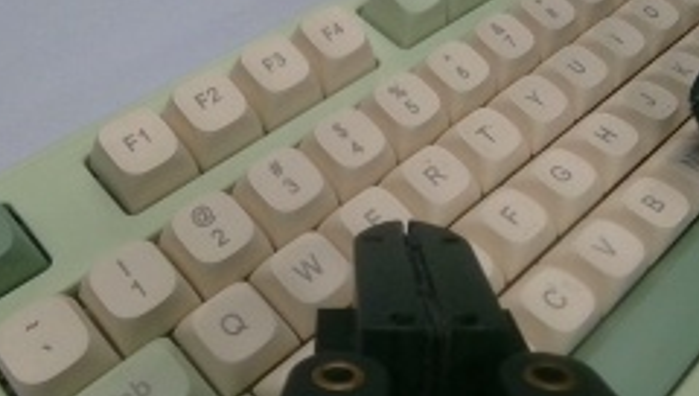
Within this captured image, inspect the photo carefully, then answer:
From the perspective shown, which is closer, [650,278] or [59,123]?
[650,278]

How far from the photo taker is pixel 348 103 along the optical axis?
0.529 ft

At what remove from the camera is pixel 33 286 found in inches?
4.87

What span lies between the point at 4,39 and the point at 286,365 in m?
0.164

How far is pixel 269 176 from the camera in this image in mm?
137

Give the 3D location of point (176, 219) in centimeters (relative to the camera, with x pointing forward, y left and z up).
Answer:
(12.7, 3.5, -0.5)

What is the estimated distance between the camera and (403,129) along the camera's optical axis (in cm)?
15.0

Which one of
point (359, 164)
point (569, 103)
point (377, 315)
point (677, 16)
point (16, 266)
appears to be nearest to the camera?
point (377, 315)

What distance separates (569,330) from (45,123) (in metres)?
0.158

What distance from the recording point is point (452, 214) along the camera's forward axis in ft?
0.471

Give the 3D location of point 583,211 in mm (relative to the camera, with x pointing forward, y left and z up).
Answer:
(148, -54, -3)

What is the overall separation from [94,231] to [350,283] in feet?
0.183

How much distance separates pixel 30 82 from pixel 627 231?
0.179 metres

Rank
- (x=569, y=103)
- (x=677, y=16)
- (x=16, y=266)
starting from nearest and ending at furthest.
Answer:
(x=16, y=266)
(x=569, y=103)
(x=677, y=16)

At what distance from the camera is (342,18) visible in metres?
0.166

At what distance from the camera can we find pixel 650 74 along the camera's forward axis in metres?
0.177

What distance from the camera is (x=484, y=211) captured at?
0.463ft

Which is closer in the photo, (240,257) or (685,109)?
(240,257)

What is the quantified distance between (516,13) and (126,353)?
13.6 centimetres

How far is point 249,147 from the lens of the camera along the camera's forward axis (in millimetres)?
149

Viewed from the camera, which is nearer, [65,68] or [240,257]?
[240,257]

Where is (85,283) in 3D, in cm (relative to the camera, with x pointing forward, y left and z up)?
(11.9, 5.1, -1.7)

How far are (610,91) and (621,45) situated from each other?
0.015m
